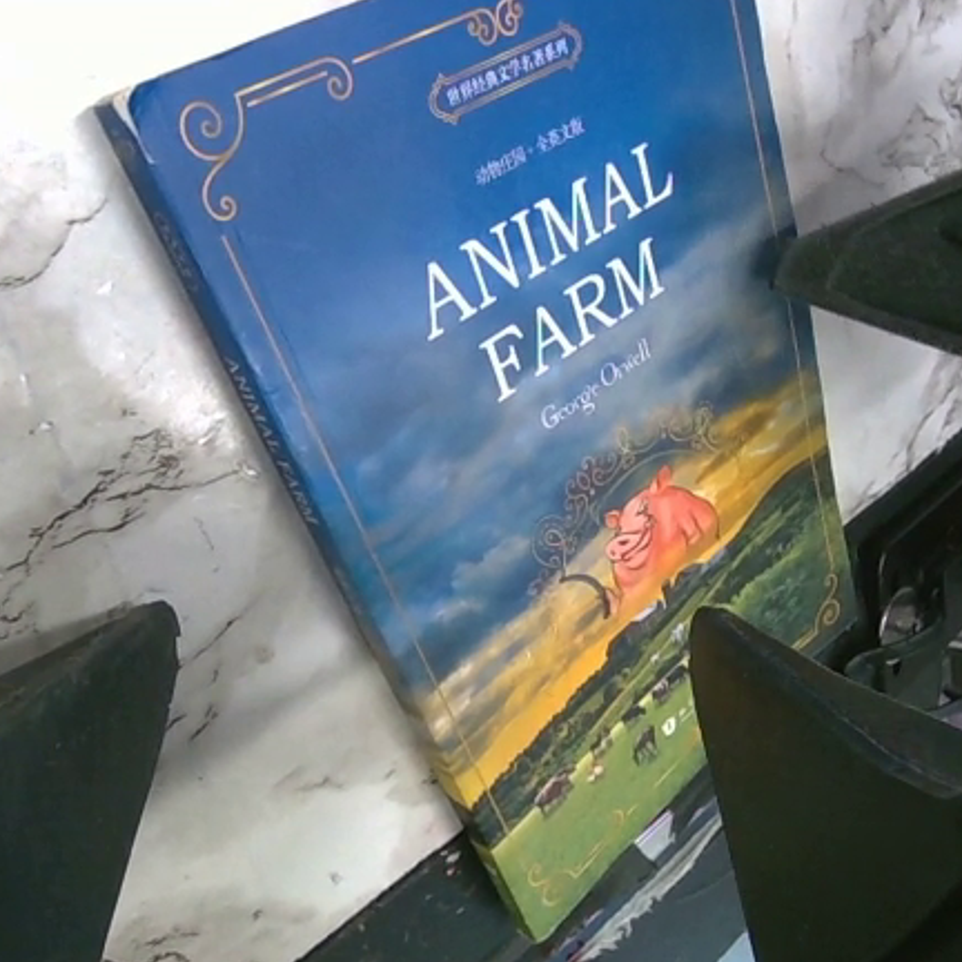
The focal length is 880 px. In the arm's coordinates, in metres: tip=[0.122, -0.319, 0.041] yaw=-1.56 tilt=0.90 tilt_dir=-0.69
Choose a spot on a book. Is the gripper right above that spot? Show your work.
Book: at (468, 214)
Spot straight below the gripper: (359, 594)
Offset right in the picture ~ 0.025 m
Offset up in the picture ~ 0.070 m
Picture right, in the arm's axes = (cos(yaw), sin(yaw)) = (cos(-1.56), sin(-1.56)) = (0.011, -1.000)
Picture up, in the arm's axes = (-sin(yaw), cos(yaw)) = (1.000, 0.011)
Move = offset right * picture right + offset up * picture up = 0.025 * (0.011, -1.000) + 0.070 * (1.000, 0.011) = (0.070, -0.024) m
New position = tip + move = (0.122, -0.319) + (0.070, -0.024) = (0.192, -0.343) m
Distance to move = sqrt(0.070**2 + (-0.024)**2) = 0.074 m
Lined up (within 0.02 m)? 0.074 >= 0.02, so no
